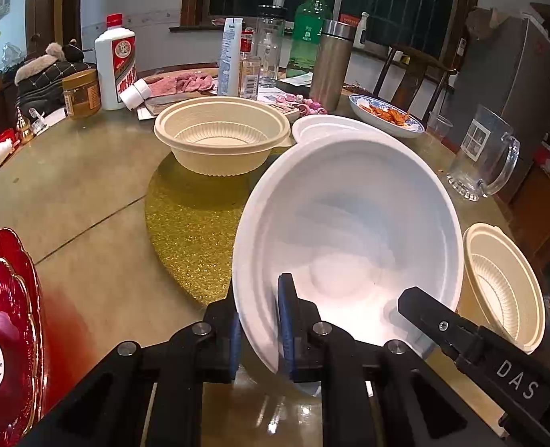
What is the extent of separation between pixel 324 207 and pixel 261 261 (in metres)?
0.055

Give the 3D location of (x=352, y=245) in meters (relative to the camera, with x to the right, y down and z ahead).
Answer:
(0.050, 0.014, 0.153)

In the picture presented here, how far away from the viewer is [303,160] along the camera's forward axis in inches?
4.39

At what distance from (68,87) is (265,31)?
0.420 meters

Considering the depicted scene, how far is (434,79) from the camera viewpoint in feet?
4.013

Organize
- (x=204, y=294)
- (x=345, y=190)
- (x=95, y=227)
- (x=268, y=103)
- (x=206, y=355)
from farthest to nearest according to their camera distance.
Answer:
(x=268, y=103) > (x=95, y=227) > (x=204, y=294) > (x=345, y=190) > (x=206, y=355)

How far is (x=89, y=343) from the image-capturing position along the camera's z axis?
5.32 inches

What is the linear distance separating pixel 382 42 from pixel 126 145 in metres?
1.824

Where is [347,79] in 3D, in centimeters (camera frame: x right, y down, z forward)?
(49.0, -93.8, 137.6)

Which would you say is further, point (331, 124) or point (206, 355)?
point (331, 124)

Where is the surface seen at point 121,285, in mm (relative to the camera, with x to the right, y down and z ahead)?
(-130, 54, 177)

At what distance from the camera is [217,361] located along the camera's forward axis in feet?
0.220

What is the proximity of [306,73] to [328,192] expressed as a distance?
0.612 metres

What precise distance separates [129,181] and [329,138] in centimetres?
25.3

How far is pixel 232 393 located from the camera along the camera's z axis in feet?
0.464

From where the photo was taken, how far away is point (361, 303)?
0.471 feet

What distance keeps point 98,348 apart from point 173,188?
0.170m

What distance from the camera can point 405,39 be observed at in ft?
4.127

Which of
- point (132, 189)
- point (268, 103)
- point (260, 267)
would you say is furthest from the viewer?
point (268, 103)

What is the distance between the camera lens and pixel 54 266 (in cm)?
16.6

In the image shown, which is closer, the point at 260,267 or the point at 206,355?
the point at 206,355

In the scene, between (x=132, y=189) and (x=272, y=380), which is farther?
(x=132, y=189)

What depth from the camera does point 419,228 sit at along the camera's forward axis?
139 millimetres
